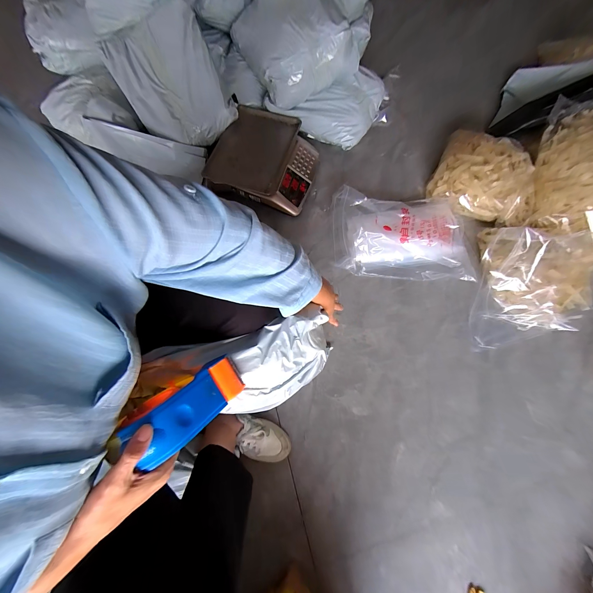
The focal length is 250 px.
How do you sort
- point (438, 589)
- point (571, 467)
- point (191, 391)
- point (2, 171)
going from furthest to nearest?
point (571, 467) > point (438, 589) > point (191, 391) > point (2, 171)

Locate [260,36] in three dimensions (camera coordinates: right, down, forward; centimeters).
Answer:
(-11.4, -81.1, 78.2)

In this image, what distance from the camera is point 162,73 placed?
81.7 centimetres

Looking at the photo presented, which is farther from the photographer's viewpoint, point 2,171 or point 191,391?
point 191,391

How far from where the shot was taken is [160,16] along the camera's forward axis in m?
0.760

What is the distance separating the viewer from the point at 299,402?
71.8 cm

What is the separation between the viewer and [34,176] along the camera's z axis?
14.6 cm

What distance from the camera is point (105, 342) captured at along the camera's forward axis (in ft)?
0.754

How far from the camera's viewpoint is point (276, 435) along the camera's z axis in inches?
26.01

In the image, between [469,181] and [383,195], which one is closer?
[469,181]

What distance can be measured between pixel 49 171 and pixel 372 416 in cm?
78.6

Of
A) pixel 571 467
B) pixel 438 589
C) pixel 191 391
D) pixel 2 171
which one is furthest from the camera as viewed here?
pixel 571 467

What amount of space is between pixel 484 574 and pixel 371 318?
2.198 feet

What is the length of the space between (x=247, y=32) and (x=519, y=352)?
4.275ft

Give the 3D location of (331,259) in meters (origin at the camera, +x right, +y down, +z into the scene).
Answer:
(0.119, -0.125, 0.852)

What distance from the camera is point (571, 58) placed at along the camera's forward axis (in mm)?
916

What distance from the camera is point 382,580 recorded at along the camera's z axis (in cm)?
62.0

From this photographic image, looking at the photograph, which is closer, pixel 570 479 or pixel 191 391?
pixel 191 391

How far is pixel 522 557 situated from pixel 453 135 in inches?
48.38

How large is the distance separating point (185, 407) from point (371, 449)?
0.589 m

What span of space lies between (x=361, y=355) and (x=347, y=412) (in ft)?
0.551

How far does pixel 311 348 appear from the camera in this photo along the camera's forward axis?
0.434 metres

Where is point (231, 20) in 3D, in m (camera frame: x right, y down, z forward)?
(-0.218, -0.921, 0.836)
